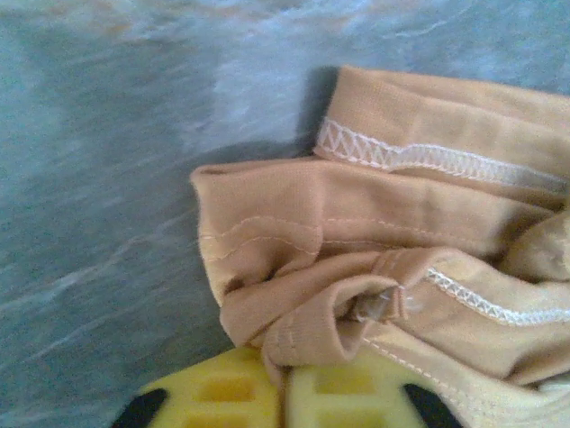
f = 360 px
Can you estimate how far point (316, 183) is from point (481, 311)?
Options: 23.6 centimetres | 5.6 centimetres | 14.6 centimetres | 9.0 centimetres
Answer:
5.6 centimetres
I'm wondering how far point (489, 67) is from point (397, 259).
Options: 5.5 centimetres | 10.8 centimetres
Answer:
5.5 centimetres
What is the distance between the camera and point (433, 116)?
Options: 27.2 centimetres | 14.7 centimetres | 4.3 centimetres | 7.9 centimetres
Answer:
7.9 centimetres
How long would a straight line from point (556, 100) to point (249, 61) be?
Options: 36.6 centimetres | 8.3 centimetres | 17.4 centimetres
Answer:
8.3 centimetres
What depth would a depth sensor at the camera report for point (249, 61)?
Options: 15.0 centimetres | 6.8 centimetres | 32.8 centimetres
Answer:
6.8 centimetres
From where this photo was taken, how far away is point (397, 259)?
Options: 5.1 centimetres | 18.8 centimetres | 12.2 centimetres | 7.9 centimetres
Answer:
7.9 centimetres
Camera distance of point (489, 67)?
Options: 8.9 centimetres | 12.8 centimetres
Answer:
8.9 centimetres
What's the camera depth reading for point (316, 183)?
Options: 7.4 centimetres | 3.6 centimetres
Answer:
7.4 centimetres
